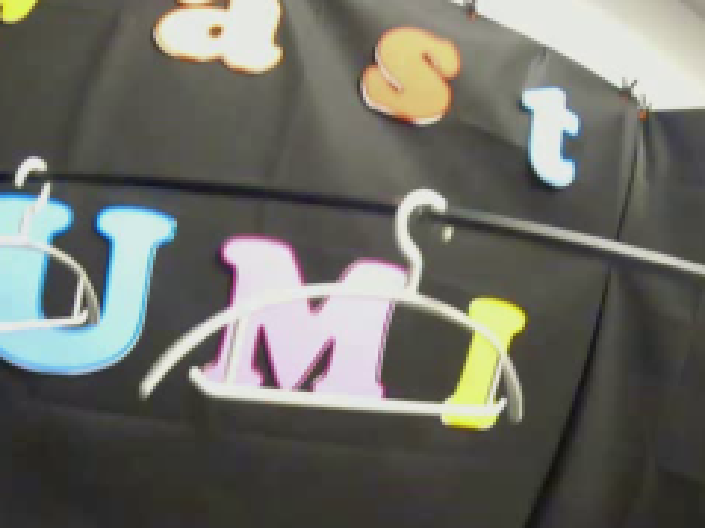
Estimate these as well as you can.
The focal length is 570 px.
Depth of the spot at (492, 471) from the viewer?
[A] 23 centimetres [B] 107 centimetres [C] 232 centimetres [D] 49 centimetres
[B] 107 centimetres
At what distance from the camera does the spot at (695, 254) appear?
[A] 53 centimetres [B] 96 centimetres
[B] 96 centimetres
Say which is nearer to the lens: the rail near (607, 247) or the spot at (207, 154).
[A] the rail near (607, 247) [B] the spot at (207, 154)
[A] the rail near (607, 247)
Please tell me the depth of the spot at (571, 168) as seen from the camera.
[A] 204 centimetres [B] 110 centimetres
[B] 110 centimetres
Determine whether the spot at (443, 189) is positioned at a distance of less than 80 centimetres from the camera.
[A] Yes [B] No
[B] No
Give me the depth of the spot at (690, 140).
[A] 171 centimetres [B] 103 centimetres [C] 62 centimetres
[B] 103 centimetres
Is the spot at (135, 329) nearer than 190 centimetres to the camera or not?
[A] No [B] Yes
[B] Yes
